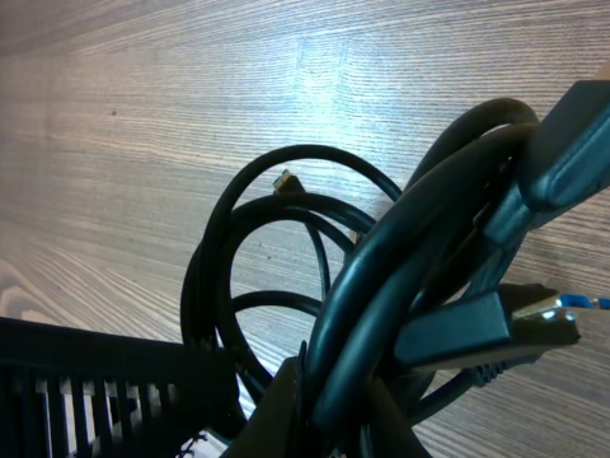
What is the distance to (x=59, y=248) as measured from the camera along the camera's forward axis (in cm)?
50.3

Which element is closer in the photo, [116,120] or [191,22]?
[191,22]

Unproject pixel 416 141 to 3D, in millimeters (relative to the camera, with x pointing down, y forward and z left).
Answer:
(-51, 238, -66)

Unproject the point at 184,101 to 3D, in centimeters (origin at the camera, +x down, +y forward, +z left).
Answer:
(-10.9, 35.9, 10.2)

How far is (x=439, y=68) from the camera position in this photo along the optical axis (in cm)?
22.8

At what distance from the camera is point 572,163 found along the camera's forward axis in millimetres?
56

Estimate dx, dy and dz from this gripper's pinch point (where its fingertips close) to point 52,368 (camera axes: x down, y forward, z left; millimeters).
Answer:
(-3, 2, 63)

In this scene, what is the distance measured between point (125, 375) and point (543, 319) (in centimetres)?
9.6

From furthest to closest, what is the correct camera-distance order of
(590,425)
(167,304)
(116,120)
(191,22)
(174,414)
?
(116,120) > (167,304) > (191,22) > (590,425) > (174,414)

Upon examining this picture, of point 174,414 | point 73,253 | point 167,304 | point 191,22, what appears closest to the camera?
point 174,414

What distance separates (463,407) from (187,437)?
17.7 centimetres

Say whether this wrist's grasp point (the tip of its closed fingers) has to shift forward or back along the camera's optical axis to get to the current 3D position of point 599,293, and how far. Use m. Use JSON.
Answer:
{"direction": "forward", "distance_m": 0.092}

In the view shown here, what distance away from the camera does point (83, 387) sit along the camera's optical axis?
0.347 feet

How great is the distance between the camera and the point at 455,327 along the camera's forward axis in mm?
65

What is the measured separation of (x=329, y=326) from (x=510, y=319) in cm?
2.8

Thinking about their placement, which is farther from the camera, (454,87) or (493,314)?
(454,87)

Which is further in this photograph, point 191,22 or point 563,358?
point 191,22

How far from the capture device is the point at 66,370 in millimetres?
99

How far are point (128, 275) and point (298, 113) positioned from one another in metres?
0.247

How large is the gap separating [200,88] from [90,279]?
252 millimetres

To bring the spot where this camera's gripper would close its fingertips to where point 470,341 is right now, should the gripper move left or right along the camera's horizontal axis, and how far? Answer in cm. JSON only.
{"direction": "right", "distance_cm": 2.0}

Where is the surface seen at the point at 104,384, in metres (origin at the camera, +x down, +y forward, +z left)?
(0.039, 0.105, 0.049)

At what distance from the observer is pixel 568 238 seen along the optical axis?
194mm

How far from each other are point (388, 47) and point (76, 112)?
37.3 cm

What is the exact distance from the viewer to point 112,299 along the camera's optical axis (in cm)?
43.8

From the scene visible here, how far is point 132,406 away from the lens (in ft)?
0.350

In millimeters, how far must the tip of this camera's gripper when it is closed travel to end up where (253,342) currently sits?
238
